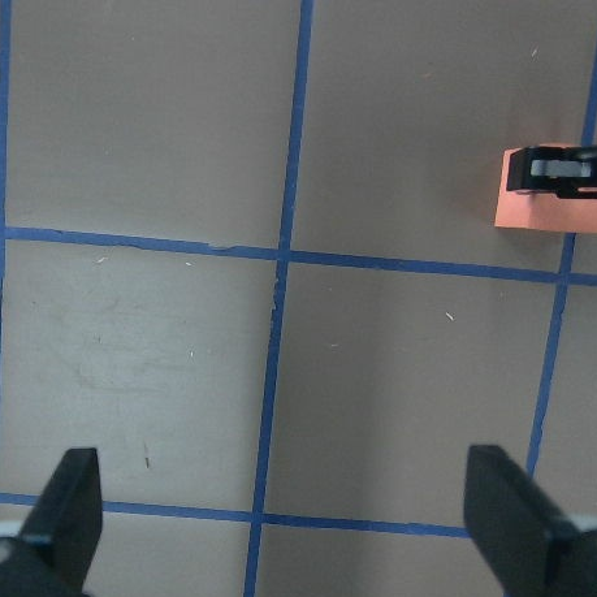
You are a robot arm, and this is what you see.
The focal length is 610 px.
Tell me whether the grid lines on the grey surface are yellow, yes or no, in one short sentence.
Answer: No, the grid lines are blue.
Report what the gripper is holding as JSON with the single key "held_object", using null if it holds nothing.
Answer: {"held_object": null}
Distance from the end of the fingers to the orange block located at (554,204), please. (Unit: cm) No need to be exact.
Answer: 38
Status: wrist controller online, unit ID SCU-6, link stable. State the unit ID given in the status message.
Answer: SCU-6
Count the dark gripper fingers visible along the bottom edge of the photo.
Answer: Two fingers
